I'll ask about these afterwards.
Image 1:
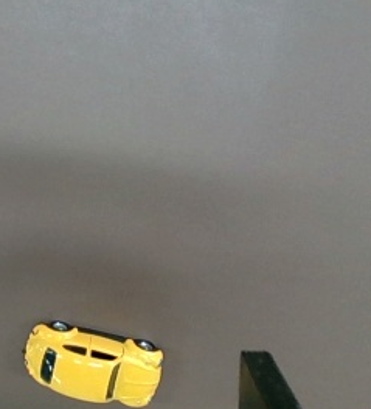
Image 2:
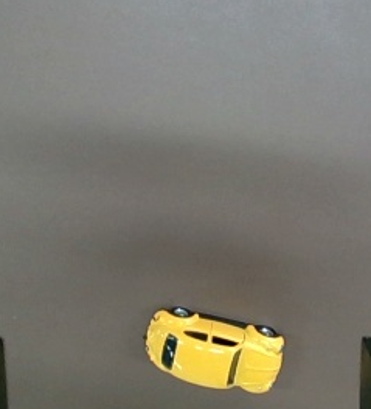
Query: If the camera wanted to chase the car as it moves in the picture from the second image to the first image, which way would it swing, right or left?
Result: Left
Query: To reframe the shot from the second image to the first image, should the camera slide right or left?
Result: Right
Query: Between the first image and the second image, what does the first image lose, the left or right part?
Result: Left
